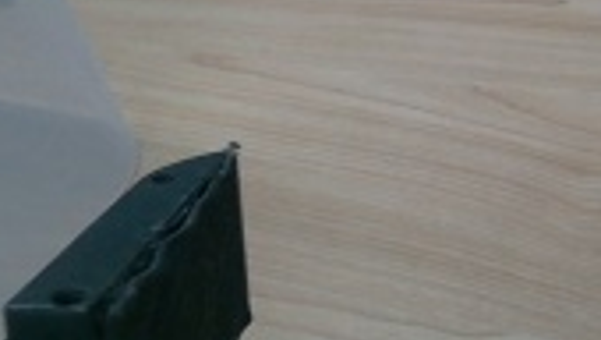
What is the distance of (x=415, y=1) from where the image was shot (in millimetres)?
318

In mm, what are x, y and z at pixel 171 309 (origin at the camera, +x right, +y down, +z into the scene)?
(-12, 14, 80)

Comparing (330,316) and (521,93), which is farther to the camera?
(521,93)

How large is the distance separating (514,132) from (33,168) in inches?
5.97

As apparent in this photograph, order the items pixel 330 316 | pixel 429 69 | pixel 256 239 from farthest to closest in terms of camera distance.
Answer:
pixel 429 69 → pixel 256 239 → pixel 330 316

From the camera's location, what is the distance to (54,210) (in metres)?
0.256

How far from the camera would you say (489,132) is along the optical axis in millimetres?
261

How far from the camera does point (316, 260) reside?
0.797ft

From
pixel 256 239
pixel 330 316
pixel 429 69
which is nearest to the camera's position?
pixel 330 316

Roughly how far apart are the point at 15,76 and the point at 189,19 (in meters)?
0.120

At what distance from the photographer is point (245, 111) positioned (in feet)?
0.971

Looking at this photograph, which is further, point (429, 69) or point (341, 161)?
point (429, 69)

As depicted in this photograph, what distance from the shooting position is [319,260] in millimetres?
243

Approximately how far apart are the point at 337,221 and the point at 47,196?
0.088m

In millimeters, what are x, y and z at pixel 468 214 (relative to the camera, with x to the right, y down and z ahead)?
(54, 14, 240)

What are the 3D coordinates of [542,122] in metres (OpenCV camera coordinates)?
(0.085, -0.017, 0.258)

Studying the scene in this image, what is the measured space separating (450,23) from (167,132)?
4.60 inches

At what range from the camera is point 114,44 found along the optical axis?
342mm

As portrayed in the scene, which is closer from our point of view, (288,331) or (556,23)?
(288,331)

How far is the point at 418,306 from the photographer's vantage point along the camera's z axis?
0.223m

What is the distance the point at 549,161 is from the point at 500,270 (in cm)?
4.6

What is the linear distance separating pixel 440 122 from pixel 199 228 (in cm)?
19.5

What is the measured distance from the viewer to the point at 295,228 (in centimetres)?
25.4
